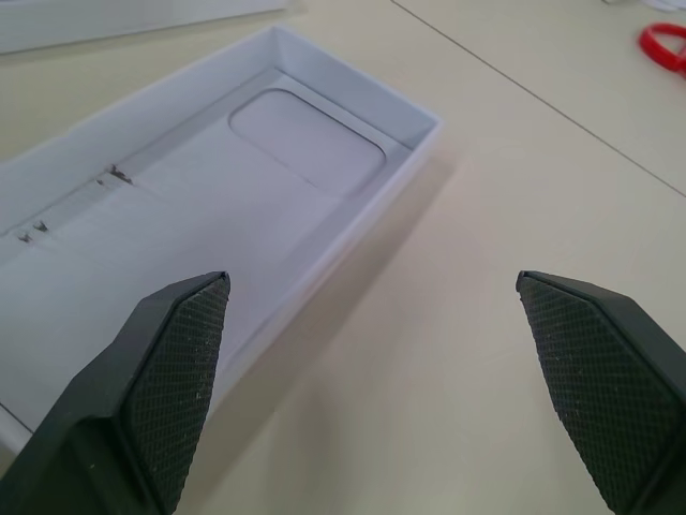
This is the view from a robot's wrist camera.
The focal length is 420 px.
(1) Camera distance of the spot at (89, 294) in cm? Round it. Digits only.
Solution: 14
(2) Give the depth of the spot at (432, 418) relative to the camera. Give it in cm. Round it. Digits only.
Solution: 14
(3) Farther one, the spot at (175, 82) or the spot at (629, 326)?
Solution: spot at (175, 82)
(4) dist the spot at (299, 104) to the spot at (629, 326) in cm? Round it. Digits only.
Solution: 19
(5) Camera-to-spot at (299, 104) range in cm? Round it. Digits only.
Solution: 22
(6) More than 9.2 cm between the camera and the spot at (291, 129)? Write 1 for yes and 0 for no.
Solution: 1
